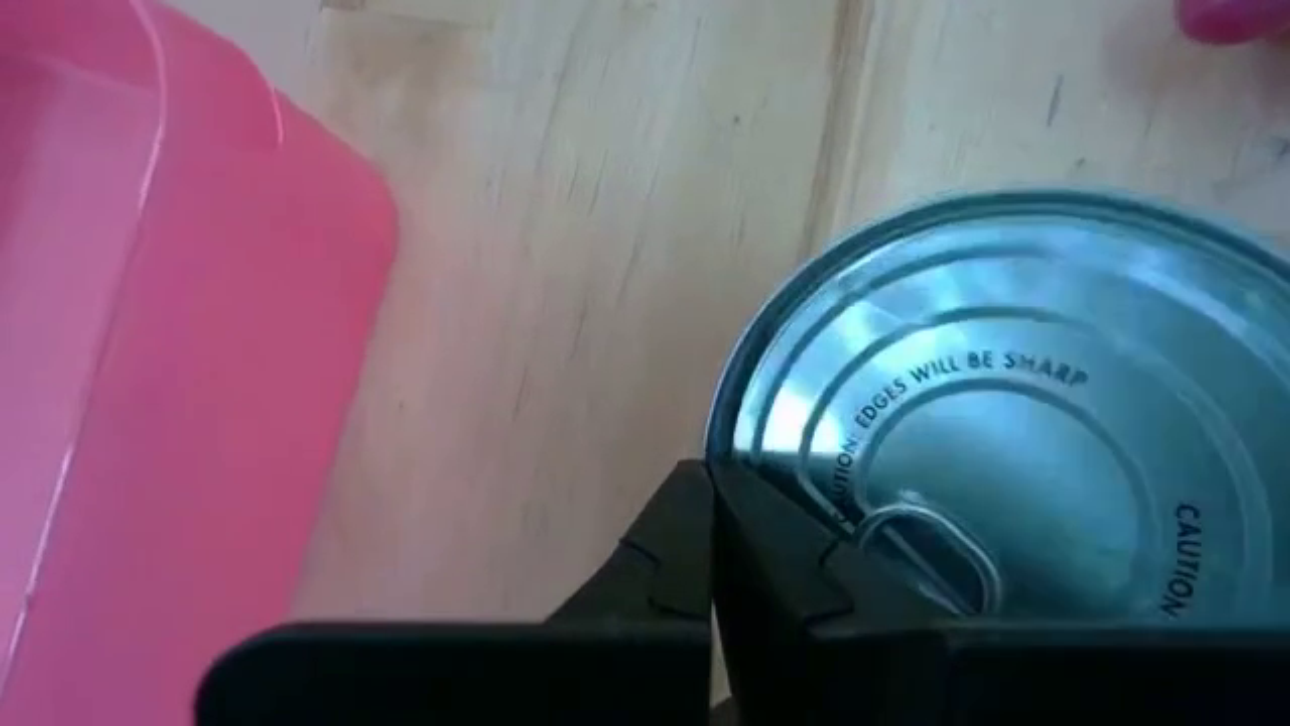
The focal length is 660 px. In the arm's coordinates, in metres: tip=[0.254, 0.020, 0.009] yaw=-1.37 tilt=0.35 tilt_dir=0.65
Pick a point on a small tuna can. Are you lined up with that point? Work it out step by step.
Small tuna can: at (1004, 386)
Where the gripper would land: (720, 456)
Offset right in the image ≈ 0.048 m
Offset up in the image ≈ 0.017 m
Image right, in the arm's axes = (cos(yaw), sin(yaw)) = (cos(-1.37), sin(-1.37)) = (0.199, -0.980)
Image up, in the arm's axes = (-sin(yaw), cos(yaw)) = (0.980, 0.199)
Move = offset right · image right + offset up · image up = 0.048 · (0.199, -0.980) + 0.017 · (0.980, 0.199) = (0.026, -0.044) m
Goal = tip + move = (0.254, 0.020) + (0.026, -0.044) = (0.280, -0.024) m
Distance to move = √(0.026² + (-0.044)²) = 0.051 m
Lined up (within 0.02 m)? 0.051 ≥ 0.02, so no
